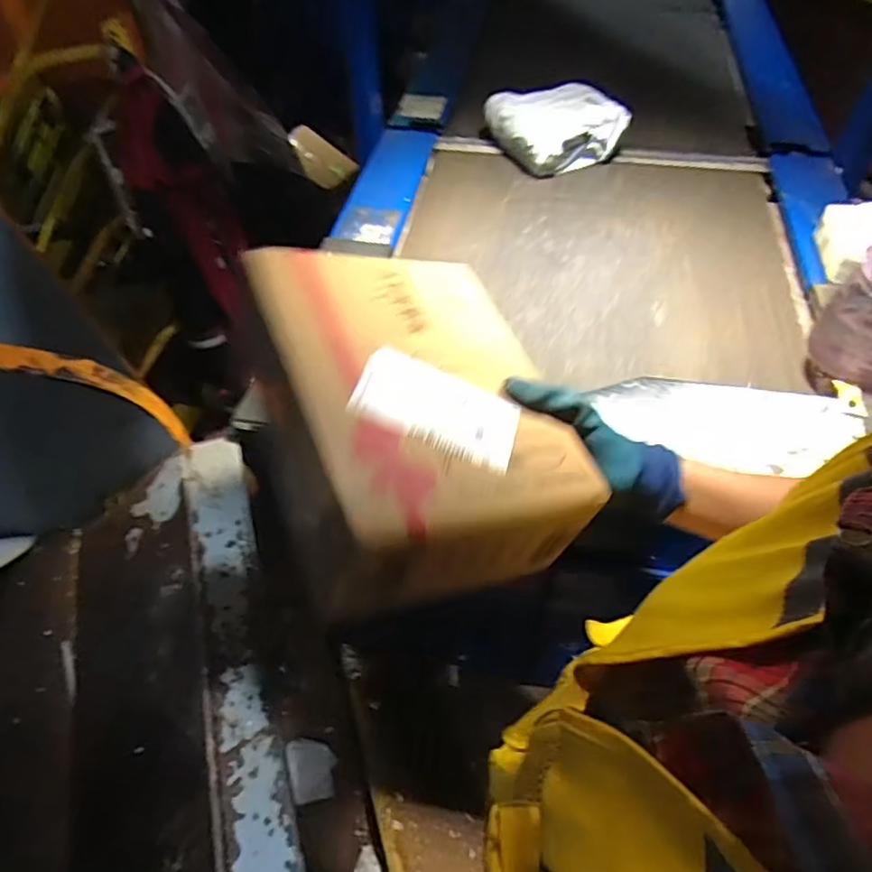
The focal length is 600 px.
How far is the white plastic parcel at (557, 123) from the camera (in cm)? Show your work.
Opposite edges: (490, 136), (632, 118)
True size: about 28.4 cm
Apparent size = sqrt((632 - 490)^2 + (136 - 118)^2) = 143 px
Distance from the camera = focal length * true size / apparent size = 600 * 28.4 / 143 = 119.2 cm
